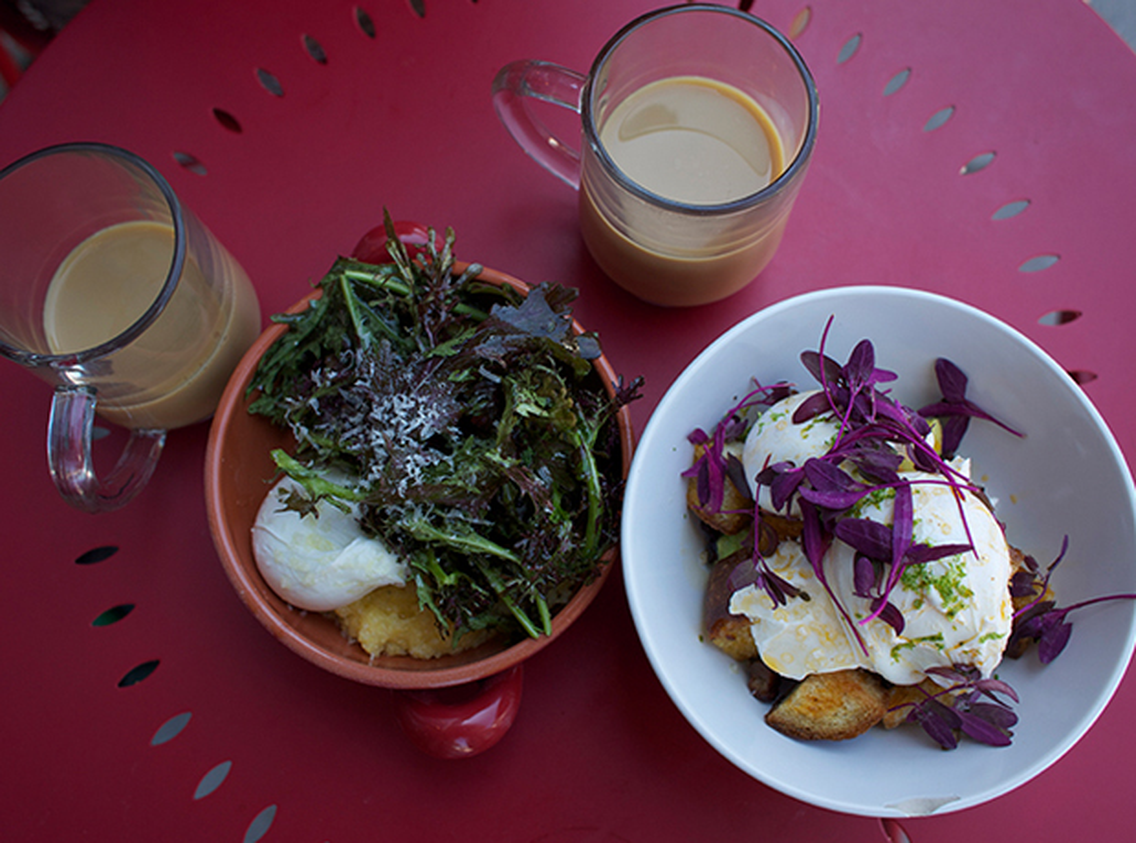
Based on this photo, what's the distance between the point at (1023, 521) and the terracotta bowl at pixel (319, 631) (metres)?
Roughly 0.273 m
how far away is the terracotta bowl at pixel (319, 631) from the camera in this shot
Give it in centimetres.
Roughly 38.2 cm
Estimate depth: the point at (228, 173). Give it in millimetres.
Roughly 461 mm
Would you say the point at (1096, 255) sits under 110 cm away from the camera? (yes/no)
Yes
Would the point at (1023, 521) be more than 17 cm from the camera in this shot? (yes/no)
Yes
